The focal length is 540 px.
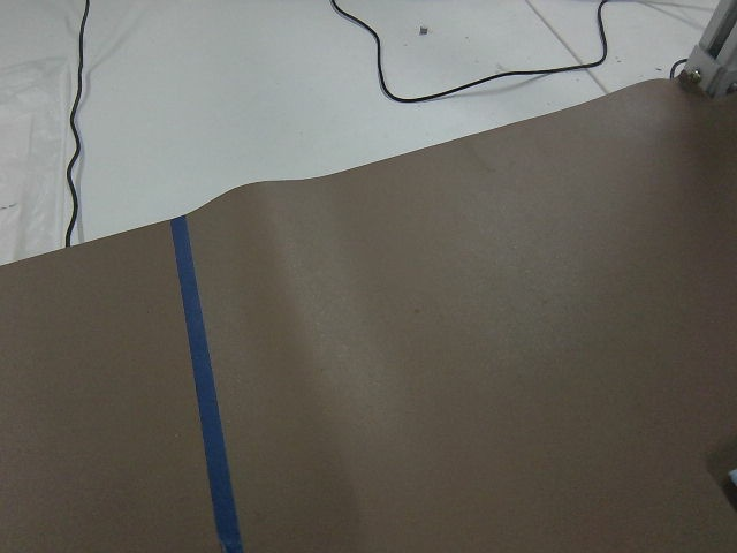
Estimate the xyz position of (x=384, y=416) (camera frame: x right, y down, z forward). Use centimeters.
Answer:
(0.8, 6.8, 26.8)

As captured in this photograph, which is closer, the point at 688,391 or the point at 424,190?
the point at 688,391

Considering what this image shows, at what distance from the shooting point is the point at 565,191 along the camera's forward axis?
13.26 inches

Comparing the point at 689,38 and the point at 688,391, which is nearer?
the point at 688,391

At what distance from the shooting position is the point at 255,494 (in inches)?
9.92

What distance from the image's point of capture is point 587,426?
0.260m

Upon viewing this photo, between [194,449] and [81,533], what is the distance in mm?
60

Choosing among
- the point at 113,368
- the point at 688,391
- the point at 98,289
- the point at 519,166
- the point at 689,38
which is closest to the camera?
the point at 688,391

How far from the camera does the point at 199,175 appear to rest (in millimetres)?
509

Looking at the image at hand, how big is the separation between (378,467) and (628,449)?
0.389ft

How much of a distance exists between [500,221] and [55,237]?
390 mm

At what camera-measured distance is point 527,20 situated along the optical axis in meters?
0.606

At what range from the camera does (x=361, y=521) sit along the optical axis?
0.243 m

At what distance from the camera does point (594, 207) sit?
0.329 meters

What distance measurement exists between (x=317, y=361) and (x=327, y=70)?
0.400 meters

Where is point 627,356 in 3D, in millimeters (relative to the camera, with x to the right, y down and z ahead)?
(134, 40, 278)

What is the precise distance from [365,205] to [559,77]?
334mm

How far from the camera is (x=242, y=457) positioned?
0.261m

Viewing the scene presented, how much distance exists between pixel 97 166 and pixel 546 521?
0.497 m

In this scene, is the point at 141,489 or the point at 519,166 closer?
the point at 141,489

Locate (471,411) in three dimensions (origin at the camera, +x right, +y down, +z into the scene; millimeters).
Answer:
(51, 66, 267)

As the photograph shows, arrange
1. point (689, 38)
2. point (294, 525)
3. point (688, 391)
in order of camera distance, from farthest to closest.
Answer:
point (689, 38) > point (688, 391) > point (294, 525)

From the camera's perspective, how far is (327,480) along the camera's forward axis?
0.253 m
